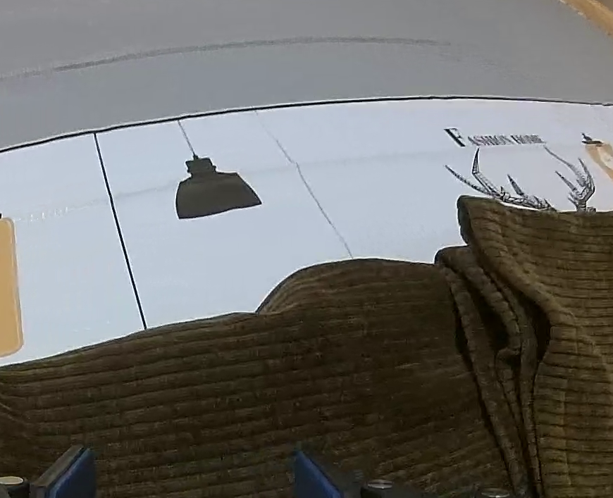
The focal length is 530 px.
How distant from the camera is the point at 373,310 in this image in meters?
0.241

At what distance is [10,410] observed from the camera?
0.184 m

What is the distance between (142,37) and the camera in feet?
1.712

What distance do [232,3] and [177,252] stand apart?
439mm

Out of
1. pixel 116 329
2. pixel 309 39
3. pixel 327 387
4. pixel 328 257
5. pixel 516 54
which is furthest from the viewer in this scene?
pixel 516 54

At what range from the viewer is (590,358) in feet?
0.807

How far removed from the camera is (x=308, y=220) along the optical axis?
357mm

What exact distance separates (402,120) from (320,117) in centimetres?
7.9

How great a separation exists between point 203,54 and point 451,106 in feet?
0.833

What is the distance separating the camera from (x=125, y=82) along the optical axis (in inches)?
17.84

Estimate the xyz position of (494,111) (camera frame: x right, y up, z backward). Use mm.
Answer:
(205, 151, -532)

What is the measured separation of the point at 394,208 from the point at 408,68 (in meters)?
0.251

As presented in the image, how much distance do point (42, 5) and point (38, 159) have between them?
0.353 metres

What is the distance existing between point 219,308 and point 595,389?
0.212m

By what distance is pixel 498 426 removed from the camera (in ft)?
0.725

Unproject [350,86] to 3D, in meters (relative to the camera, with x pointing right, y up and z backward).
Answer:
(0.047, 0.160, -0.502)

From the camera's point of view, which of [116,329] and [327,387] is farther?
[116,329]

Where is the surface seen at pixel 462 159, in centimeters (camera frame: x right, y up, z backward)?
(13.9, 8.1, -45.0)

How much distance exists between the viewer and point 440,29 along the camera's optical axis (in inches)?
26.77

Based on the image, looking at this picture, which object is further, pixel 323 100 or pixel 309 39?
pixel 309 39

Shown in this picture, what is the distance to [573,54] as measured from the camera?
0.772m

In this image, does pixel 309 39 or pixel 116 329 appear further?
pixel 309 39

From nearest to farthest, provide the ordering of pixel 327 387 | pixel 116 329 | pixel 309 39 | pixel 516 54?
1. pixel 327 387
2. pixel 116 329
3. pixel 309 39
4. pixel 516 54
